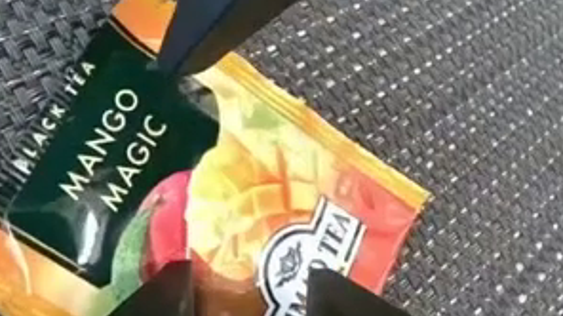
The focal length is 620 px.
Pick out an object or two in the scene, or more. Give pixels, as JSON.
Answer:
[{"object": "tea sachet", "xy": [97, 172]}]

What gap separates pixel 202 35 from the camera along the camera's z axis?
0.312ft

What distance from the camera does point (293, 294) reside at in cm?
12.9

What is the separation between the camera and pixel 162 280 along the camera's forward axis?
9.4 cm

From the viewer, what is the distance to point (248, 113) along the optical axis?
13.4 centimetres

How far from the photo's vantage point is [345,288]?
0.097 meters
